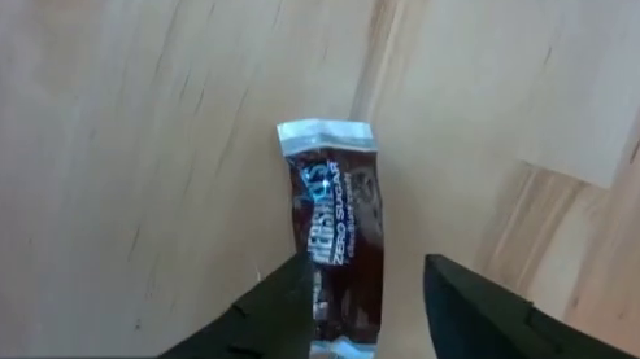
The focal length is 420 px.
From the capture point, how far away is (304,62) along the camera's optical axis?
127 mm

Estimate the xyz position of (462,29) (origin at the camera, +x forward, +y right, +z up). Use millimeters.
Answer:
(133, 45, 48)

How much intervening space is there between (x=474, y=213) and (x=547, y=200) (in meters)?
0.028

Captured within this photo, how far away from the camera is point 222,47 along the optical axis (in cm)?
12.3

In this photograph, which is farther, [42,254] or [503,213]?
[503,213]

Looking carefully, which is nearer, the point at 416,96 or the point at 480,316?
the point at 480,316

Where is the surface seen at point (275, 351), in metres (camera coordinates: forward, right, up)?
(0.063, -0.007, -0.026)

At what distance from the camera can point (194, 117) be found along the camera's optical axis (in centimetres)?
12.4

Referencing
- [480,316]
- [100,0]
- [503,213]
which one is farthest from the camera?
[503,213]

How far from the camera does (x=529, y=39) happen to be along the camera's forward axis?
13.7 centimetres

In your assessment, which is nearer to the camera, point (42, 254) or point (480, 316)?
point (480, 316)

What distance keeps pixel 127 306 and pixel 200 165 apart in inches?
1.92

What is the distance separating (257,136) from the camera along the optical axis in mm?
128

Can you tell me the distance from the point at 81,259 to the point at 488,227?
5.13 inches

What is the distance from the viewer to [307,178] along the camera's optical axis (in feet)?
0.400

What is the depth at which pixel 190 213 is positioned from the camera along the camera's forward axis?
0.418 ft

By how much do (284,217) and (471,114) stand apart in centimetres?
6.9

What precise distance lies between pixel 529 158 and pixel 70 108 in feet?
0.471

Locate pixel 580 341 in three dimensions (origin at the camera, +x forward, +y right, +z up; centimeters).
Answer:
(6.1, 4.0, -2.5)

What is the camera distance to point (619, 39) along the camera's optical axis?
0.466 feet

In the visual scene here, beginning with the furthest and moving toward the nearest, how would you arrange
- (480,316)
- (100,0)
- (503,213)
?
(503,213), (100,0), (480,316)

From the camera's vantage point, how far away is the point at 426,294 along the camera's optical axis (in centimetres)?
10.2

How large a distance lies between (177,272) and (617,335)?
0.166 metres
